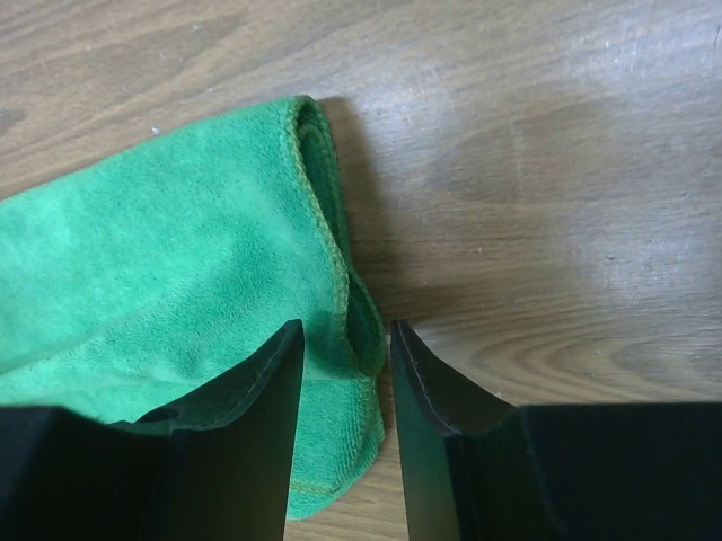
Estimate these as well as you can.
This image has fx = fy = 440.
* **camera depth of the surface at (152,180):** 168 mm
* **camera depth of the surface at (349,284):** 148 mm
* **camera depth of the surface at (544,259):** 145 mm
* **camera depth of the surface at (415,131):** 147 mm
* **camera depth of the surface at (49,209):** 196 mm
